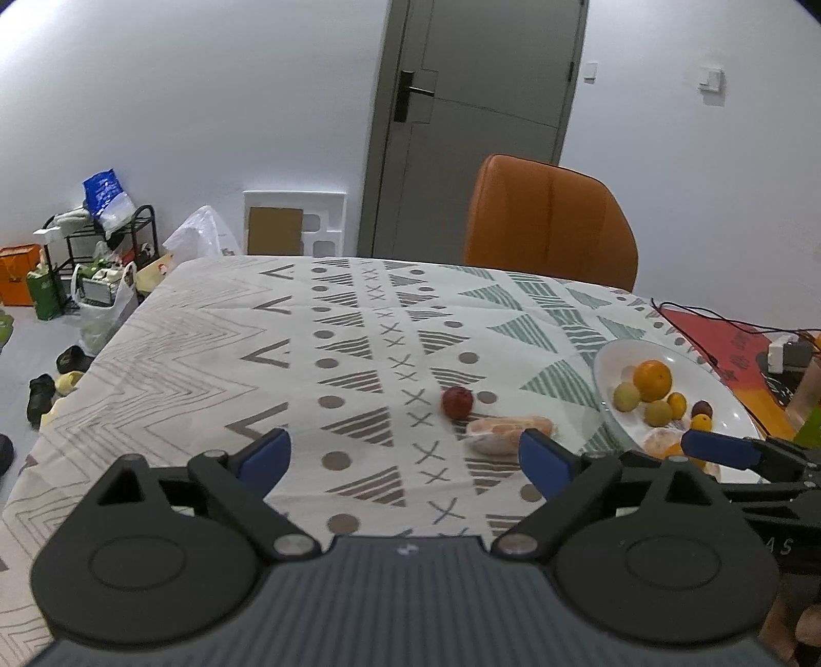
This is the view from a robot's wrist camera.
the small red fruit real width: 0.9 inches
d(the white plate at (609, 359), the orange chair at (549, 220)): 22.2 inches
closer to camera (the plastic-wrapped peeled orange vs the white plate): the plastic-wrapped peeled orange
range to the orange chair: 31.1 inches
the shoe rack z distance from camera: 51.7 inches
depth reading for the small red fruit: 10.8 inches
